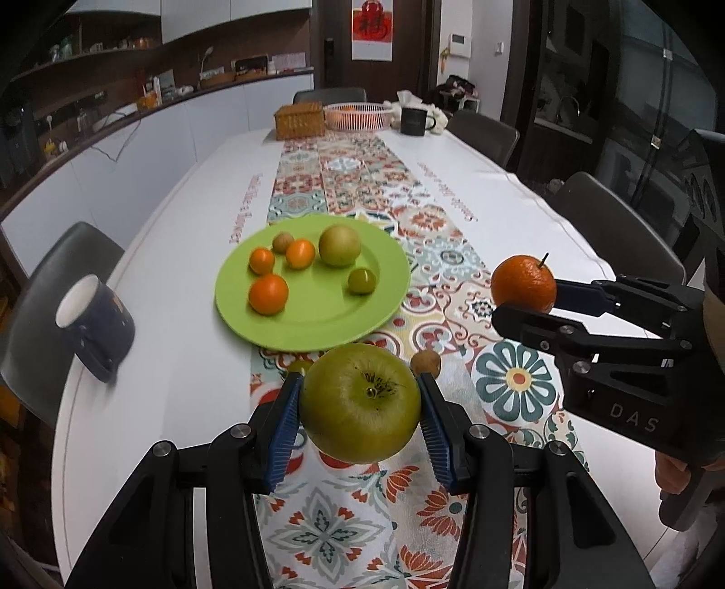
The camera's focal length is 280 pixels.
Work out how far the surface at x=297, y=141 is from the camera's viewpoint. Use cm. Round it. Format: JSON -> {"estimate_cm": 74}
between the surface at x=137, y=310 and the surface at x=240, y=235 which is further from camera
Format: JSON -> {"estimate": "surface at x=240, y=235"}
In the actual world, the surface at x=137, y=310 is how far from the surface at x=167, y=335? Use cm. Round it. Format: JSON -> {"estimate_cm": 9}
Tell which is farther away: the surface at x=549, y=419 or the surface at x=167, y=335. Format: JSON -> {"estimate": "surface at x=167, y=335"}
How far does the surface at x=240, y=235 sit from the surface at x=549, y=419? Use cm. Round it. Format: JSON -> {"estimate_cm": 46}
Next, the distance between the surface at x=297, y=141 and the surface at x=383, y=475. Use cm. Round it. Format: JSON -> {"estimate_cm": 87}
